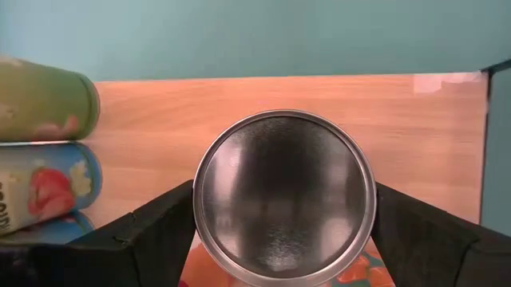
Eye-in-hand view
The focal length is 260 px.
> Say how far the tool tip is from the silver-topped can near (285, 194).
1.3cm.
